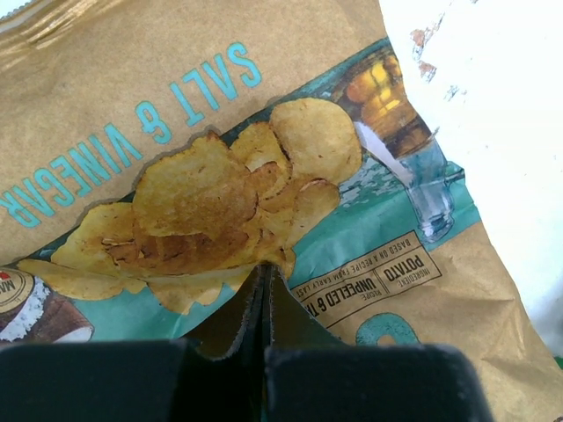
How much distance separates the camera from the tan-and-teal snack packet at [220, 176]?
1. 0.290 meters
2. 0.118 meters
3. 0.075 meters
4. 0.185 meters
2
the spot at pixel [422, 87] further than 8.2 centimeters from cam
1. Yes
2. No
1
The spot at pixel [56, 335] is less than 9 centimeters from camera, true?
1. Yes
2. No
2
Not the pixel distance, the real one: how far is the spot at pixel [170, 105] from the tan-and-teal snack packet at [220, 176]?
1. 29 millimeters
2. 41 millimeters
1
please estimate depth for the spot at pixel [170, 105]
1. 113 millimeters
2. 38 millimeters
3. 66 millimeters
1
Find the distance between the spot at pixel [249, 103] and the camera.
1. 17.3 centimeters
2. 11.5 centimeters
2
